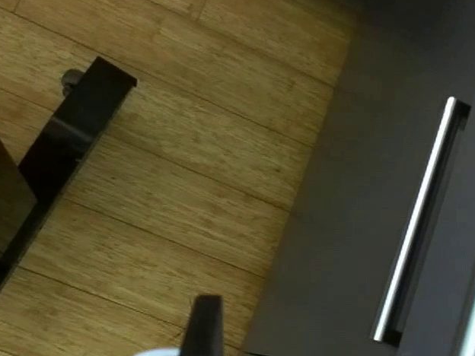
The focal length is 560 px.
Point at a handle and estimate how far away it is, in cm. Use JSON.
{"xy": [454, 109], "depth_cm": 37.5}
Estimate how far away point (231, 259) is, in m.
1.01
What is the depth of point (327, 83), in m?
1.09
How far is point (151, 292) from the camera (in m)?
0.97
